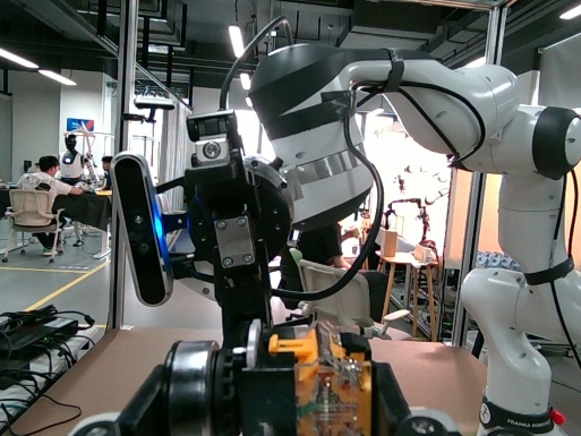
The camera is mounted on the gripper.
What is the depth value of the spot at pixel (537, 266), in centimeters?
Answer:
71.0 centimeters.
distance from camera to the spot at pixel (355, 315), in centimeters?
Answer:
213.7 centimeters.
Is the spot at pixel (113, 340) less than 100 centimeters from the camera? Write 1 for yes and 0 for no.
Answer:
0
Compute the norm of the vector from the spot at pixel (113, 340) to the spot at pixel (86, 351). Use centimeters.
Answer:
9.9 centimeters.
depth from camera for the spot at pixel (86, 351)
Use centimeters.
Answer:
128.5 centimeters.
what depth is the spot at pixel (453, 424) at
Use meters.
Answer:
1.015 meters.
